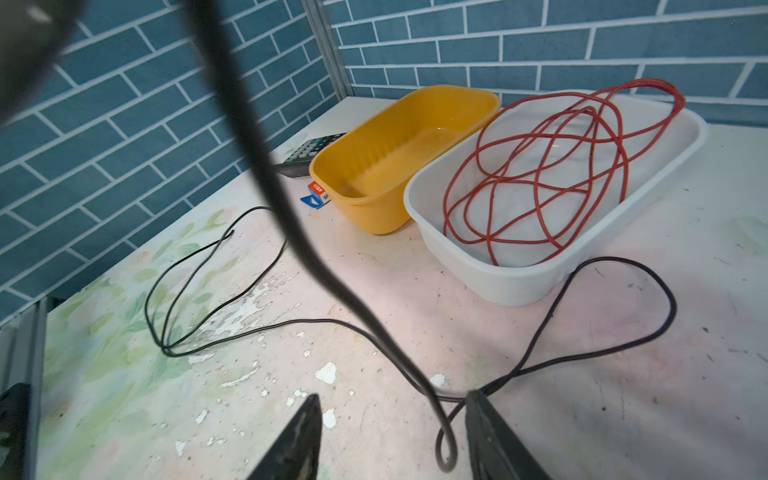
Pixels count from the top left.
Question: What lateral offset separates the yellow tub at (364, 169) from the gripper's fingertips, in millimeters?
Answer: left: 36 millimeters

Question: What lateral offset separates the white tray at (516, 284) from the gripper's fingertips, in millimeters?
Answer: right: 91 millimeters

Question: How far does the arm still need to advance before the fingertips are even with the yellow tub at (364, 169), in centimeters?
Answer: approx. 37.6 centimeters

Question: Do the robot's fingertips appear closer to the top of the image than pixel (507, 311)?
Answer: no

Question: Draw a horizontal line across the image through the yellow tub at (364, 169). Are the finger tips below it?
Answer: yes

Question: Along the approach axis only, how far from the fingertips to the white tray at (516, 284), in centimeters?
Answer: approx. 10.0 centimeters

